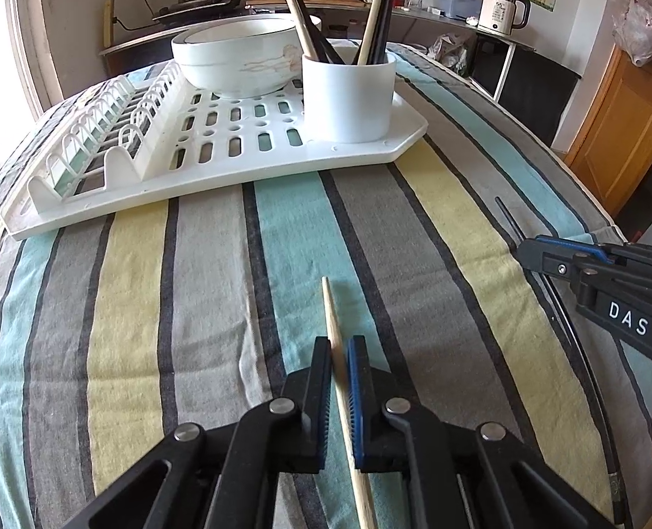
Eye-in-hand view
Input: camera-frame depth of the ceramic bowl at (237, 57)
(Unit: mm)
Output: About 211 mm
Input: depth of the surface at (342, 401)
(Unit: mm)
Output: About 113 mm
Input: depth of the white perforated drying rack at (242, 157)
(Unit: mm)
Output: About 201 mm
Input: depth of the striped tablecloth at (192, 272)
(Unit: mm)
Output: About 153 mm
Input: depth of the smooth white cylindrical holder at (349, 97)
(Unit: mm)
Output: About 182 mm
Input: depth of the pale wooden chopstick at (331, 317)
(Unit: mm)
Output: About 137 mm
